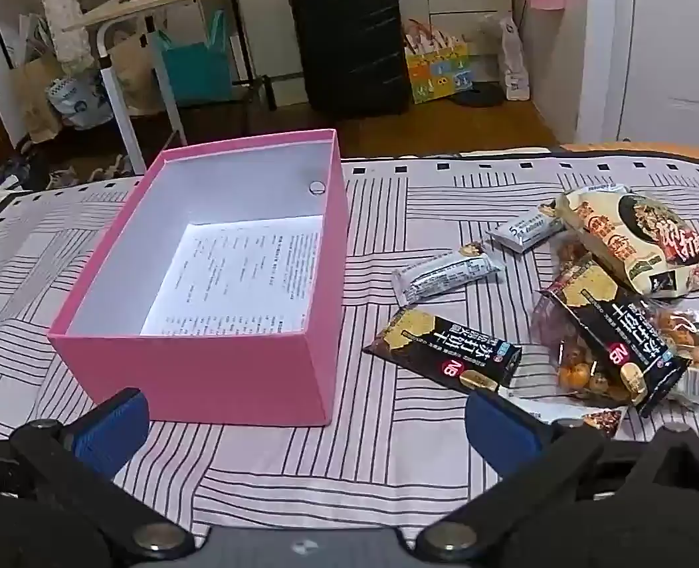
the spot at pixel x=366, y=329 camera distance (cm) ... 44.1
further back: the spot at pixel x=220, y=117 or the spot at pixel x=153, y=488 ... spot at pixel x=220, y=117
the spot at pixel x=268, y=480 range from camera (cm) ... 33.8
the spot at pixel x=497, y=359 camera distance (cm) ... 37.5
estimated 3D distance, the spot at pixel x=220, y=117 to the spot at pixel x=497, y=359 (cm) ... 146.9
the spot at pixel x=144, y=56 z distance from camera (cm) ... 140.5
the spot at pixel x=342, y=20 depth (cm) ... 146.9
